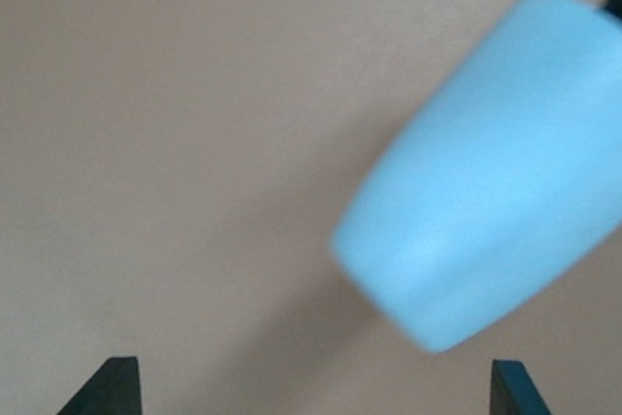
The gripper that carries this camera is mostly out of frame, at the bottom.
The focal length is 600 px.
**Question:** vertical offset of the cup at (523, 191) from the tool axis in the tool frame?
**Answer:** up: 4.7 centimeters

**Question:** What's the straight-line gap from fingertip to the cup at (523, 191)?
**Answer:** 11.6 centimeters

